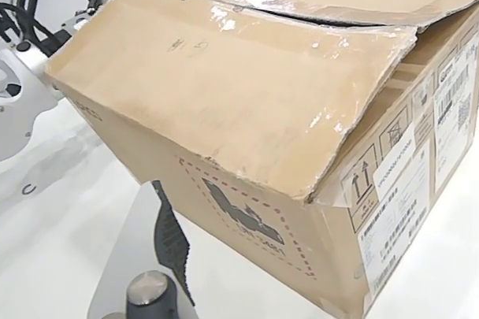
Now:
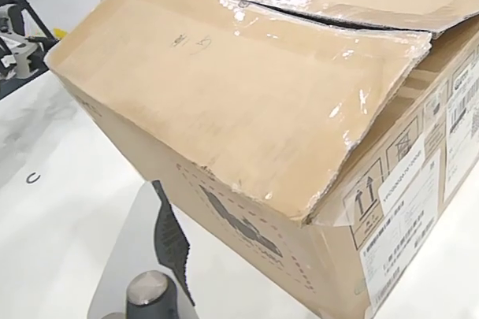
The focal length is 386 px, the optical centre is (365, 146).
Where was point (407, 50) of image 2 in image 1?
[395, 42]
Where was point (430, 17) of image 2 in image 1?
[415, 14]
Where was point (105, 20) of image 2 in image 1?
[103, 29]
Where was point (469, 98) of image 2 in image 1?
[454, 90]
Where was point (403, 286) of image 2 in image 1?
[400, 275]
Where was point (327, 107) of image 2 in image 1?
[322, 97]
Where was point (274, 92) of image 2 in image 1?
[272, 87]
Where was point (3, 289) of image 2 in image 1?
[3, 299]
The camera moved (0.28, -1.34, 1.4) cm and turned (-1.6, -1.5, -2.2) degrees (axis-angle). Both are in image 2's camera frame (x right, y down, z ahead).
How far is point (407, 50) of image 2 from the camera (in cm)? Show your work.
Same point in image 1: (395, 42)
Lens distortion: small
With the camera's turn undone = (395, 42) rotated by (1.6, 1.5, 2.2) degrees = (410, 32)
Disparity in y = 32 - 50 = -18 px
Pixels from centre = 32 - 146 = -114 px
Depth = (focal length * move down - pixels from centre * move ahead) / disparity = (386 * (-1.34) - (-114) * 1.4) / (-18) = (-517.24 - (-159.6)) / (-18) = -357.64 / (-18) = 19.9 cm
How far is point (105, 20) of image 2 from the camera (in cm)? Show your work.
Same point in image 1: (103, 29)
Lens distortion: too large to triangulate
Depth ~ 30.9 cm
